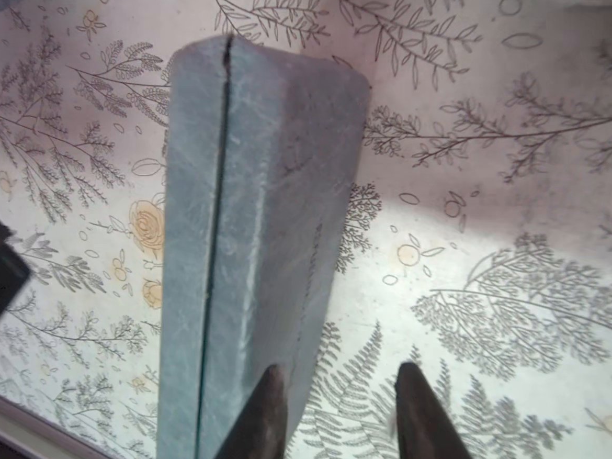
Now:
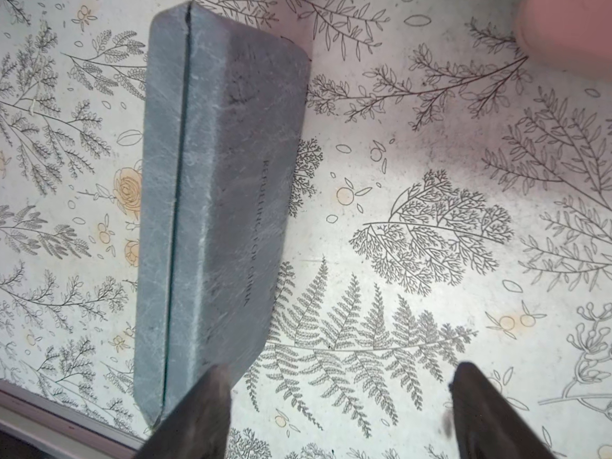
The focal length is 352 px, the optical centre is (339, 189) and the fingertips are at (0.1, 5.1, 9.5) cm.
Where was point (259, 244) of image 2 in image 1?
[305, 319]
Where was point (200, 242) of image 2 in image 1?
[240, 353]
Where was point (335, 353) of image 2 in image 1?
[387, 428]
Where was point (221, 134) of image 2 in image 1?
[270, 219]
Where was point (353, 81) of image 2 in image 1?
[426, 116]
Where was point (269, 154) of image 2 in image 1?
[322, 216]
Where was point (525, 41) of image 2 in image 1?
out of view
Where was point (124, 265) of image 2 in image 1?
[142, 305]
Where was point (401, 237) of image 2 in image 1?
[479, 310]
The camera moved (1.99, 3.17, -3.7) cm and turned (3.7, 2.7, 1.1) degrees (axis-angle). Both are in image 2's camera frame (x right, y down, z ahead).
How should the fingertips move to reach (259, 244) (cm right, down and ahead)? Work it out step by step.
Same point in image 1: (305, 319)
Lens distortion: small
Corrected for the turn = (305, 319) rotated by (-3.7, -2.7, -1.1) degrees = (290, 347)
Disparity in y = 347 − 244 = 103 px
Pixels from centre = 347 − 189 = 158 px
Depth = (focal length × move down − pixels from centre × move ahead) / disparity = (352 × 3.17 − 158 × (-3.7)) / 103 = (1115.84 − (-584.6)) / 103 = 1700.44 / 103 = 16.5 cm
Right of the camera ≈ -3.7 cm
Down from the camera ≈ 2.4 cm
From the fingertips = (right, down, depth) − fingertips = (-3.7, 2.4, 16.5) − (0.1, 5.1, 9.5) = (-3.8, -2.7, 7.0) cm
Between the fingers? no
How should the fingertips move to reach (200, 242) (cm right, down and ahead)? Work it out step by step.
Same point in image 1: (240, 353)
Lens distortion: small
Corrected for the turn = (240, 353) rotated by (-3.7, -2.7, -1.1) degrees = (222, 386)
Disparity in y = 386 − 242 = 144 px
Pixels from centre = 386 − 189 = 197 px
Depth = (focal length × move down − pixels from centre × move ahead) / disparity = (352 × 3.17 − 197 × (-3.7)) / 144 = (1115.84 − (-728.9)) / 144 = 1844.74 / 144 = 12.8 cm
Right of the camera = (x − centre x) × depth / focal length = (200 − 339) × 12.8 / 352 = -5.1 cm
Down from the camera = (y − centre y) × depth / focal length = (242 − 189) × 12.8 / 352 = 1.9 cm
From the fingertips = (right, down, depth) − fingertips = (-5.1, 1.9, 12.8) − (0.1, 5.1, 9.5) = (-5.2, -3.2, 3.3) cm
Between the fingers? no
